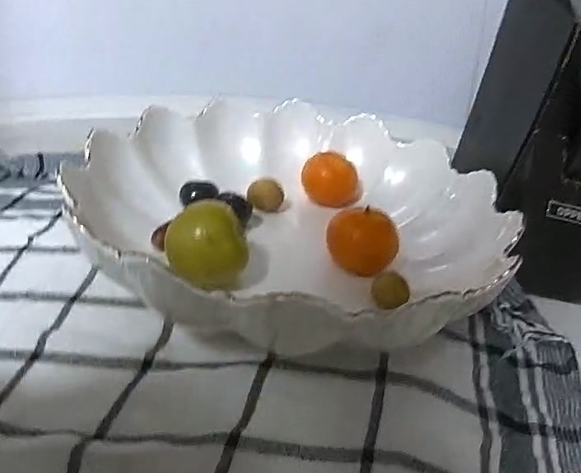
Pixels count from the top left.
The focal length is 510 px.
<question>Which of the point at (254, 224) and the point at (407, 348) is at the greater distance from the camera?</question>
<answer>the point at (254, 224)</answer>
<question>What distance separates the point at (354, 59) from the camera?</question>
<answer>0.461m</answer>
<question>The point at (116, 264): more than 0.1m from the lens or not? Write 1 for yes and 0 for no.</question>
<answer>1</answer>
